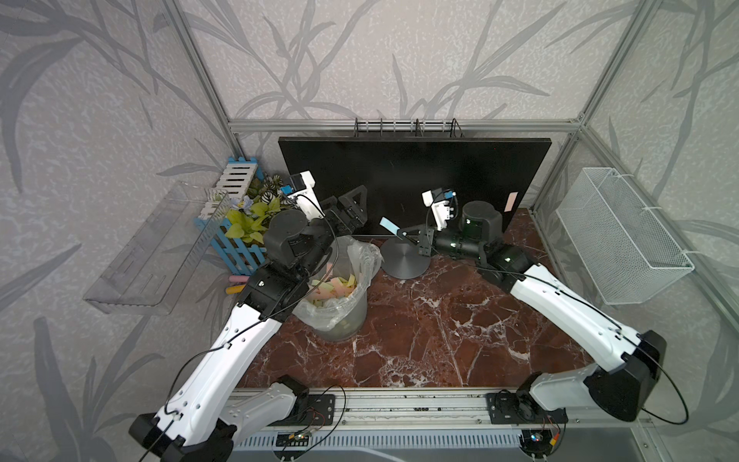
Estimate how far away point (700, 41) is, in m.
0.62
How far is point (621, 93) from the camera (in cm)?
82.7
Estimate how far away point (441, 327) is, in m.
0.90
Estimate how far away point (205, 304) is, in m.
0.89
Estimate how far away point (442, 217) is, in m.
0.62
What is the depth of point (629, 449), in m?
0.71
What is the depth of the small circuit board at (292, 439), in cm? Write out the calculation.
Real span ≈ 8.3 cm
Opposite edges: (275, 439), (308, 439)
Apparent span = 308 − 275 = 33 px
Focal length ≈ 280 px
Depth = focal length × real span ÷ apparent span = 280 × 8.3 ÷ 33 = 70.4 cm
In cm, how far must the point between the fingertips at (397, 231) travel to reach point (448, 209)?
13.0
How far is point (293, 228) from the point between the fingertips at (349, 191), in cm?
20.7
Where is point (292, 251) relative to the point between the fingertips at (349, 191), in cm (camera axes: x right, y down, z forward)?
-6.4, 11.7, -16.8
